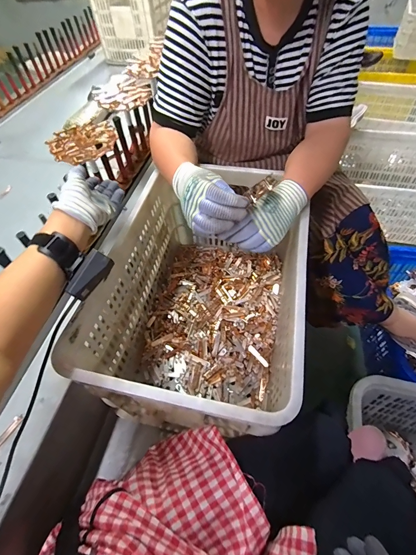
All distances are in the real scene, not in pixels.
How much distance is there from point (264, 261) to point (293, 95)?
0.400 m

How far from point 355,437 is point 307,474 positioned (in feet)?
1.307

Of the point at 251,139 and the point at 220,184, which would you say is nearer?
the point at 220,184

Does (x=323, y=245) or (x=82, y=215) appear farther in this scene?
(x=323, y=245)

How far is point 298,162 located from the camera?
0.593 meters

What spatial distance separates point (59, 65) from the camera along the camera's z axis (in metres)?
1.322

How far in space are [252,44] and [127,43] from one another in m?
1.026

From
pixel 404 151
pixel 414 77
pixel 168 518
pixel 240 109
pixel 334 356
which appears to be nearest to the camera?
pixel 168 518

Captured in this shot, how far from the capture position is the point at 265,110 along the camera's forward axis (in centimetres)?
65.8

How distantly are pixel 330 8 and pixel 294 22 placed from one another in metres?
0.067

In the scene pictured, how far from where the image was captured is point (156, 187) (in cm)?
66.0

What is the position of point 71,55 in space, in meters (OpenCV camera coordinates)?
(-0.652, -1.059, 1.392)

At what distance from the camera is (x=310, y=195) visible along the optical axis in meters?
0.572

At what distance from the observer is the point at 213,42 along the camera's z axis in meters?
0.571

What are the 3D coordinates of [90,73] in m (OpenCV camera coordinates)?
(-0.554, -0.956, 1.368)

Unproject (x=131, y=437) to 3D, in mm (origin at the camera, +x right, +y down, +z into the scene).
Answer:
(-158, 329, 598)

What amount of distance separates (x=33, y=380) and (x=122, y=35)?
1.469m

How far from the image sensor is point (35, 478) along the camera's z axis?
0.449m

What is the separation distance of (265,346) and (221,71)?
600 millimetres

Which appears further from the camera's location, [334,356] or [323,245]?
[334,356]

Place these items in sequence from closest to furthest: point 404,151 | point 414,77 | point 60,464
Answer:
point 60,464 → point 404,151 → point 414,77

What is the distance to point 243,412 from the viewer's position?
0.370 m

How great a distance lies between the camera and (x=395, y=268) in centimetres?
120.9
